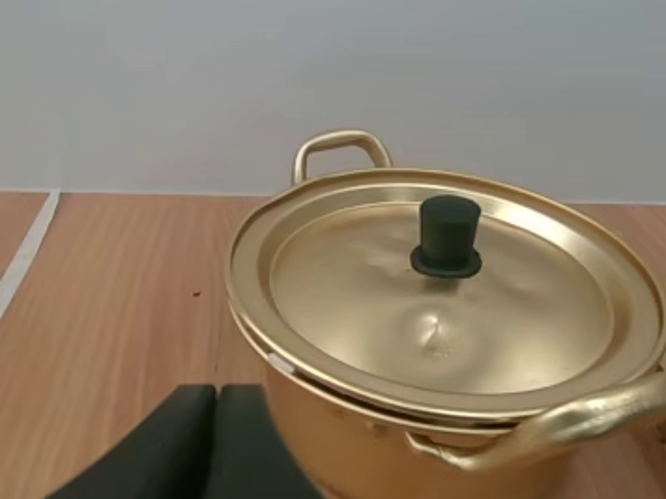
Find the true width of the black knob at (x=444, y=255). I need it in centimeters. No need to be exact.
2
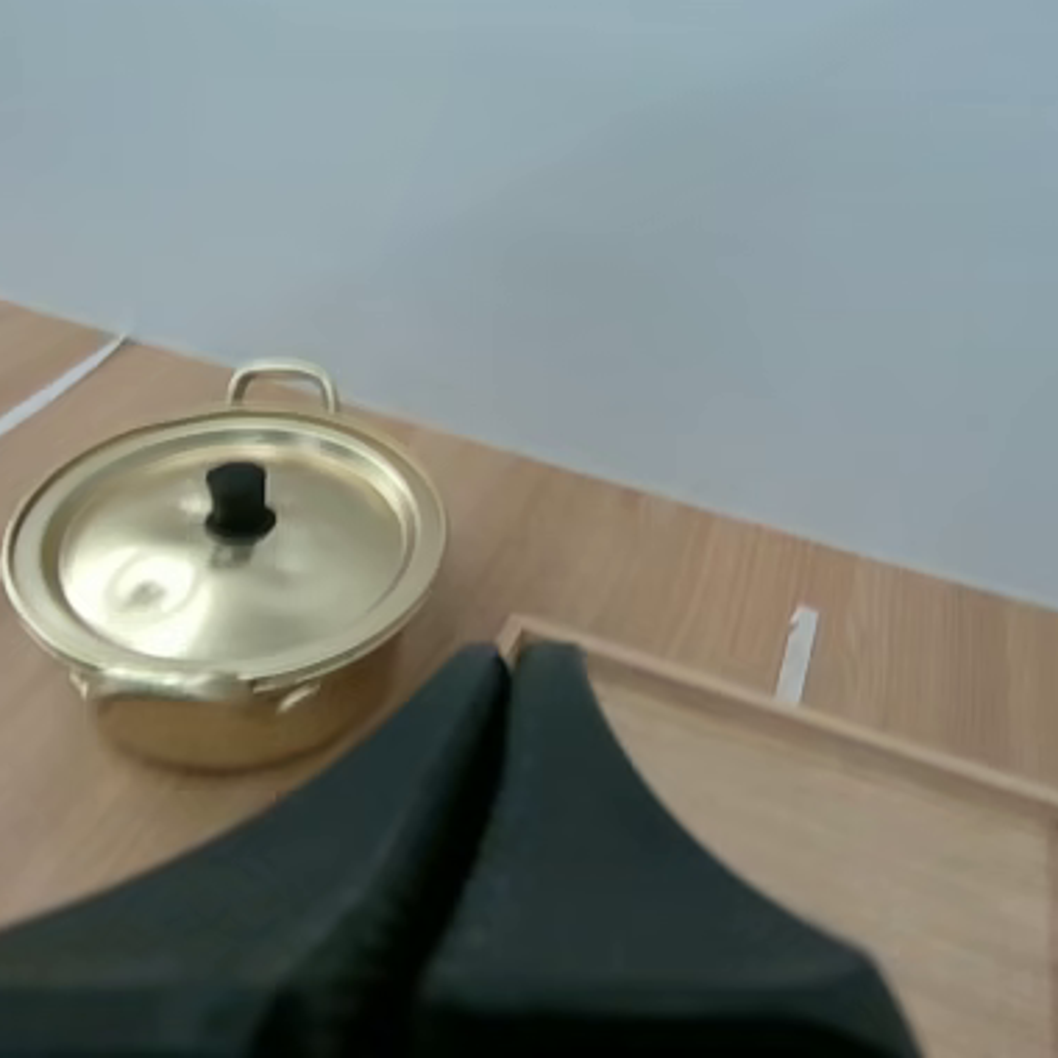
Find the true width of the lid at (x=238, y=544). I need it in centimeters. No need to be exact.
15
